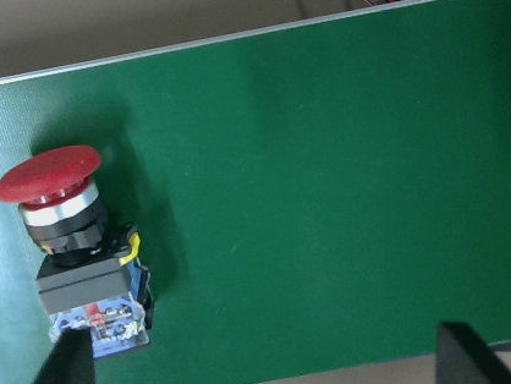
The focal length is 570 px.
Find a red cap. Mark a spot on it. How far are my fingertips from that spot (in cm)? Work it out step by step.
Where the fingertips would meet: at (260, 336), depth ≈ 16.0 cm
Red cap: at (54, 175), depth ≈ 20.1 cm
Ahead = object depth - fingertip depth = 20.1 - 16.0 = 4.1 cm
Right of the fingertips ≈ -7.0 cm
Down from the fingertips ≈ -4.2 cm
Straight-line distance = √(ahead² + right² + down²) = √(4.1² + (-7.0)² + (-4.2)²) = 9.1 cm
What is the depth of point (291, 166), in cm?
22.9
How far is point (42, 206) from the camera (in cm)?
20.3
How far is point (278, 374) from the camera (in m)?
0.246
